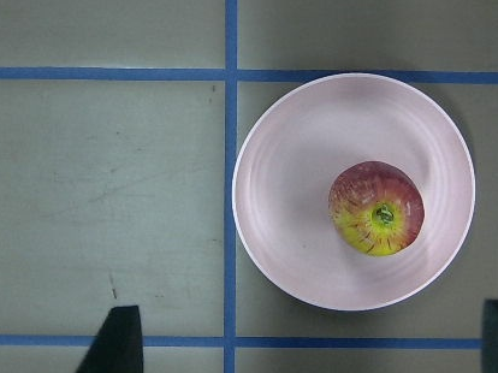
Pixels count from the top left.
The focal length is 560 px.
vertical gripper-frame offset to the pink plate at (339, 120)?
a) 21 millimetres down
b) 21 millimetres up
b) 21 millimetres up
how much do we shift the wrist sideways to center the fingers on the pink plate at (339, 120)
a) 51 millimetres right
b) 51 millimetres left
a) 51 millimetres right
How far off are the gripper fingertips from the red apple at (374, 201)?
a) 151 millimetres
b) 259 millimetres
b) 259 millimetres
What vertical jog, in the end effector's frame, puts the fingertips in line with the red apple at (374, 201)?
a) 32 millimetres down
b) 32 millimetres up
a) 32 millimetres down
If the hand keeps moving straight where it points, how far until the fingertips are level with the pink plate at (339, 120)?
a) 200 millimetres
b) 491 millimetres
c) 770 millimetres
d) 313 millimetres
d) 313 millimetres
